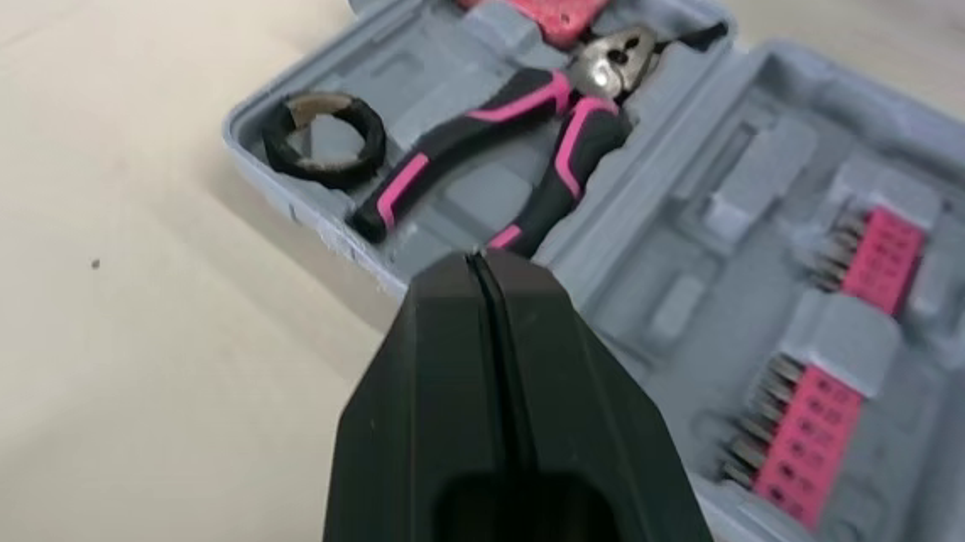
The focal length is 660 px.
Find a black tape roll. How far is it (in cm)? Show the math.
Pixel: (298, 110)
Opposite edges: (264, 140), (386, 140)
Span in pixels = 386 - 264 = 122 px
Real span ≈ 4.2 cm
Distance = focal length * real span / span in pixels = 660 * 4.2 / 122 = 22.7 cm
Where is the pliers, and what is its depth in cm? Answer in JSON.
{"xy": [610, 68], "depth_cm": 26.1}
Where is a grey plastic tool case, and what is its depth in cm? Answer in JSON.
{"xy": [685, 250], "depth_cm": 21.9}
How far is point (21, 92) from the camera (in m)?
0.26
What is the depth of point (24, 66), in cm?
26.8
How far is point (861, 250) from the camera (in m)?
0.22
